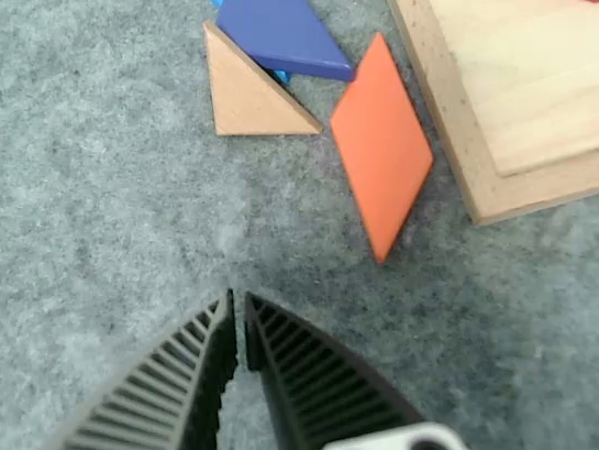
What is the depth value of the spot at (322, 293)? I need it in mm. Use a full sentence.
Seen from the camera, the spot at (322, 293) lies at a depth of 141 millimetres.
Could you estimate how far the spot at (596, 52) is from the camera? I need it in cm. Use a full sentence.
The spot at (596, 52) is at a depth of 14.3 centimetres.
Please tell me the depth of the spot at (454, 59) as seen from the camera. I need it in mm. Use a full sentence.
Relative to the camera, the spot at (454, 59) sits at a depth of 144 millimetres.
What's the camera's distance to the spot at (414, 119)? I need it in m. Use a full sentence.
The estimated depth of the spot at (414, 119) from the camera is 0.141 metres.
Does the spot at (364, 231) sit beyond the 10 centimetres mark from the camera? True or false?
True.
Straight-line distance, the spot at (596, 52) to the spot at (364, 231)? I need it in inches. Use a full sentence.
The actual distance between the spot at (596, 52) and the spot at (364, 231) is close to 3.2 inches.
